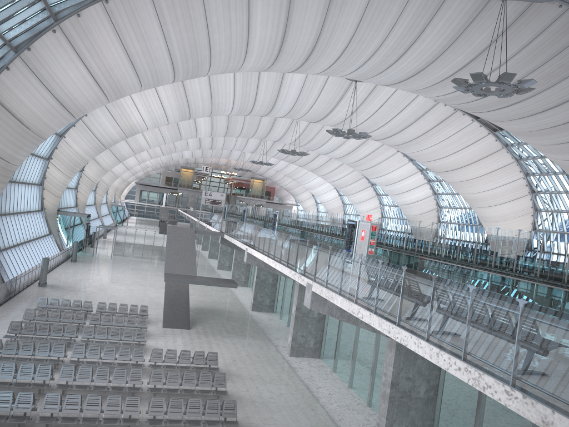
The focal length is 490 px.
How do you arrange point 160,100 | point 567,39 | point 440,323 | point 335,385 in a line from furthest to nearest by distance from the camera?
point 160,100 > point 567,39 > point 335,385 > point 440,323

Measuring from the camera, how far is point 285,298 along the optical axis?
104 feet

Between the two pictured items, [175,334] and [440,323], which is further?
[175,334]

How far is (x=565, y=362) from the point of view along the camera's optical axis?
5.21 m

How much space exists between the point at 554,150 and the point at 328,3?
23662 millimetres

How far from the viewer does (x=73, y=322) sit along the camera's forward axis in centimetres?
2277

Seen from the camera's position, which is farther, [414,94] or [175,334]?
[414,94]

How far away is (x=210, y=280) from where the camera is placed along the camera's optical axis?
24838mm

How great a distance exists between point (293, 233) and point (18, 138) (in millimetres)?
17172

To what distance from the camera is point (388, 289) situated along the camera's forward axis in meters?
9.23

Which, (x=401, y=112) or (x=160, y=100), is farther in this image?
(x=401, y=112)

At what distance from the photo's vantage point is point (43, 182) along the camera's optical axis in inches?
1662

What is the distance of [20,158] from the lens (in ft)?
90.3

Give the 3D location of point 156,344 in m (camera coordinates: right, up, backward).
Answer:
(-5.86, -6.01, -22.64)

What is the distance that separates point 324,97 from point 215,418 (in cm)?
3531

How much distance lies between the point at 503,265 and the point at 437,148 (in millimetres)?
38070

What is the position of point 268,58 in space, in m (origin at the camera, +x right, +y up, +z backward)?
(-0.99, 9.39, -29.79)

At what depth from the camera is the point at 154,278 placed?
4106 centimetres

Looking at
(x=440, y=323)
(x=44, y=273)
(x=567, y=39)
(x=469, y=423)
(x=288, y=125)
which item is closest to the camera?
(x=440, y=323)

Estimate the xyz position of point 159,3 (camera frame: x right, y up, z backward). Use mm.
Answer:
(-5888, 9900, -23257)

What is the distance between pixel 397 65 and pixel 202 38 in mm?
12619

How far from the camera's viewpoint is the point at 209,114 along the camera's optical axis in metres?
48.6

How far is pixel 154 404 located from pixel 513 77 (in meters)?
20.3
